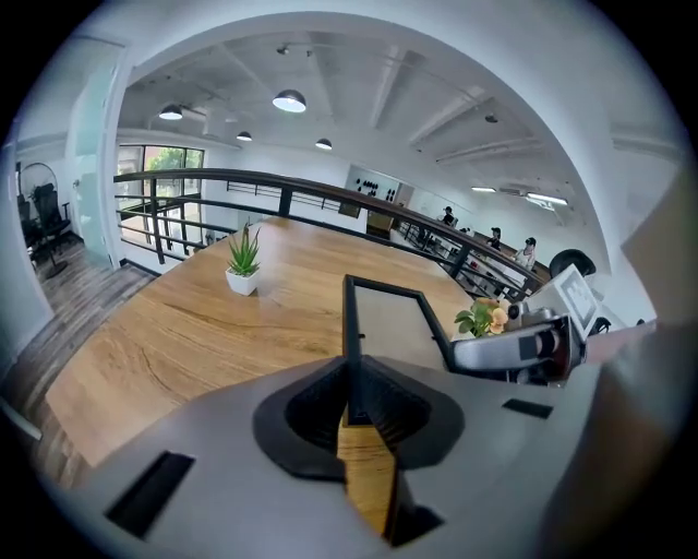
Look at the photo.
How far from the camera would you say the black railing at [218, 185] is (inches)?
169.7 in.
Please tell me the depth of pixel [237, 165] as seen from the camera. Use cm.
445.3 cm.
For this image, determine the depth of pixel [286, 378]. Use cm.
7.6 cm.
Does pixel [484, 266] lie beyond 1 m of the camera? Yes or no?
Yes.
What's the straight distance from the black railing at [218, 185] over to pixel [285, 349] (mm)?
6848 mm.
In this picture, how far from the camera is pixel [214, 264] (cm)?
32.9 cm.
